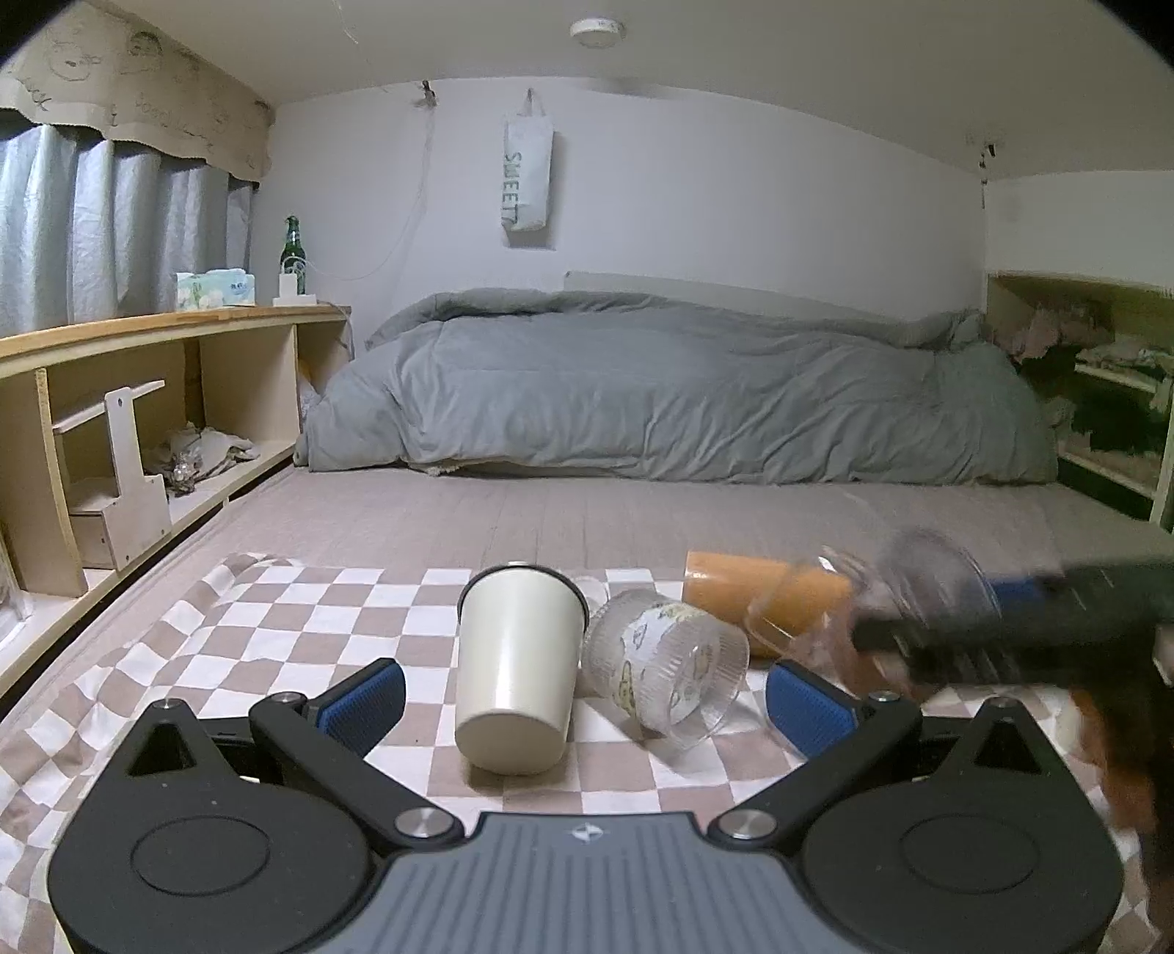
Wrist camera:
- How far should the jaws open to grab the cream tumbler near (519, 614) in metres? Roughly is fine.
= 0.07
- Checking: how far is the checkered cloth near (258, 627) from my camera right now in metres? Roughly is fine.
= 0.38
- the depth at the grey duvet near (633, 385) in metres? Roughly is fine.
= 1.06
